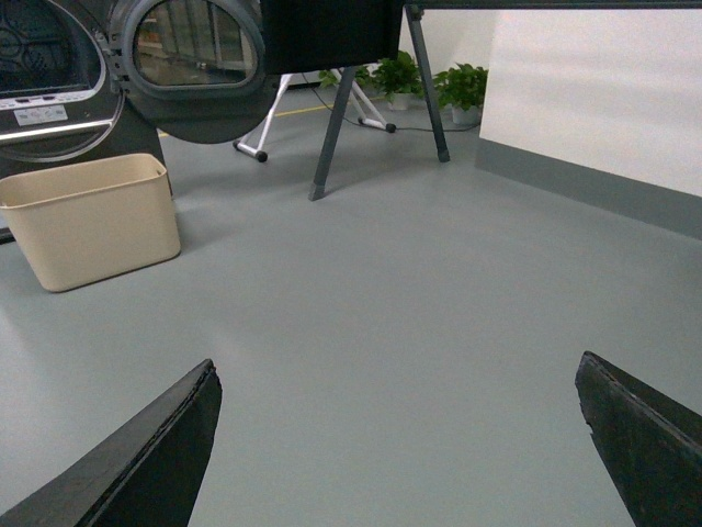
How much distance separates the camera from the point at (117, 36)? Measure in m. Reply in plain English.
The point at (117, 36) is at a depth of 1.153m.
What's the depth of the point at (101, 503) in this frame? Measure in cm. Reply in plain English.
From where the picture was taken, the point at (101, 503) is about 6.1cm away.
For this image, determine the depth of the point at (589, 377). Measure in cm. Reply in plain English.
From the viewpoint of this photo, the point at (589, 377) is 9.4cm away.
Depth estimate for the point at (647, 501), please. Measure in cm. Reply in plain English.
The point at (647, 501) appears at a camera distance of 7.9cm.
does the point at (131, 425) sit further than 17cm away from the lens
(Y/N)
N
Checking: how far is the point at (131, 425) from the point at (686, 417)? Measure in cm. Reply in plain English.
In the real scene, the point at (131, 425) and the point at (686, 417) are separated by 9.8cm, point to point.
